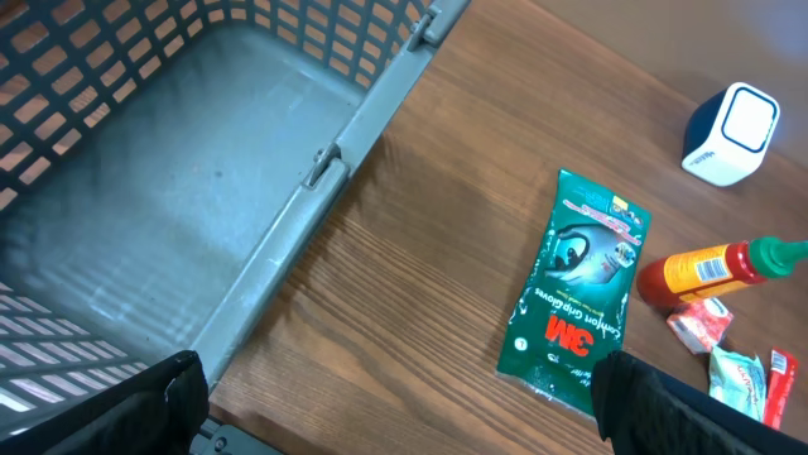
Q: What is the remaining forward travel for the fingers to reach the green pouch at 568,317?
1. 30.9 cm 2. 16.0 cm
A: 1.
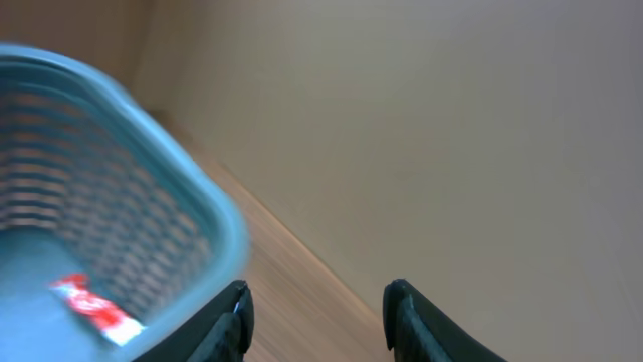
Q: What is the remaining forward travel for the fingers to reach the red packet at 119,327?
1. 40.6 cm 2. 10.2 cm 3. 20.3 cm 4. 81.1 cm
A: 3.
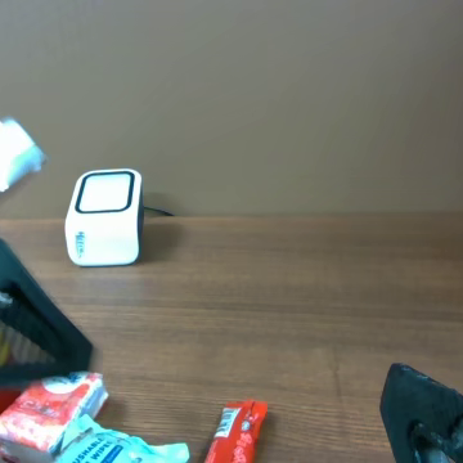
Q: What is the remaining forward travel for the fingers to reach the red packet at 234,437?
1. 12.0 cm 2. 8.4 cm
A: 1.
